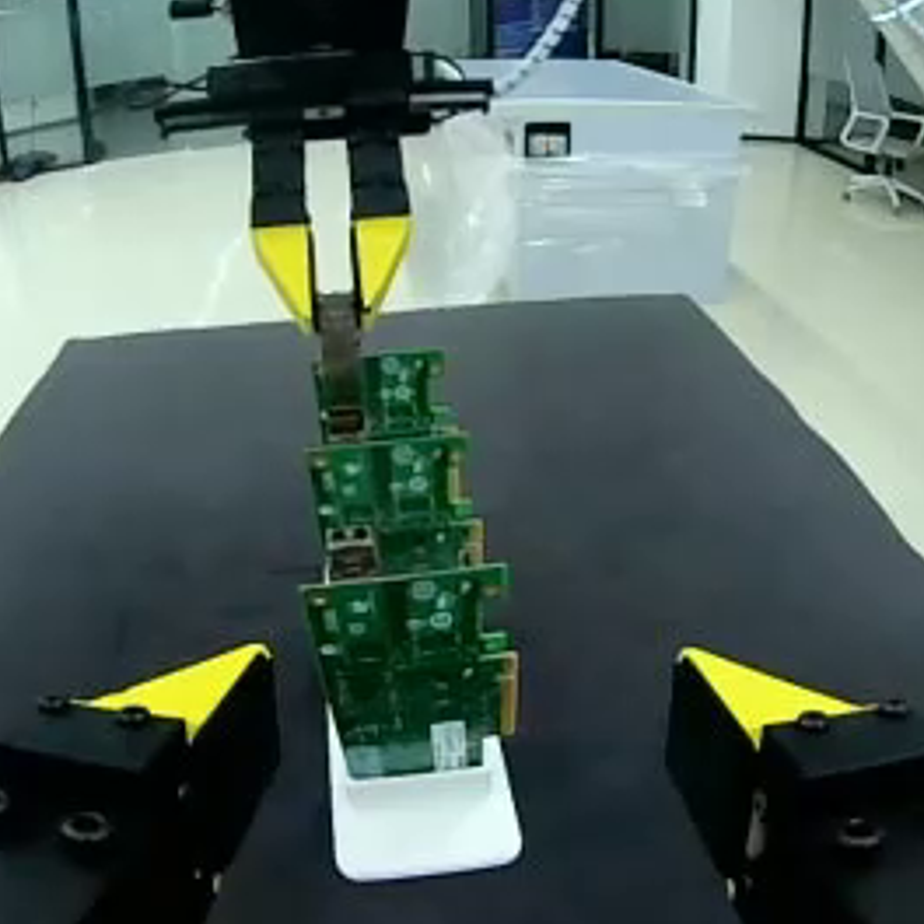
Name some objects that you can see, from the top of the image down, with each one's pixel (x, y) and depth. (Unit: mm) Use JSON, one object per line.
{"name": "green circuit board", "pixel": [376, 484], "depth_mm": 293}
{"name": "green circuit board", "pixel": [456, 544], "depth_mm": 310}
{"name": "green circuit board", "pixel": [414, 677], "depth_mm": 242}

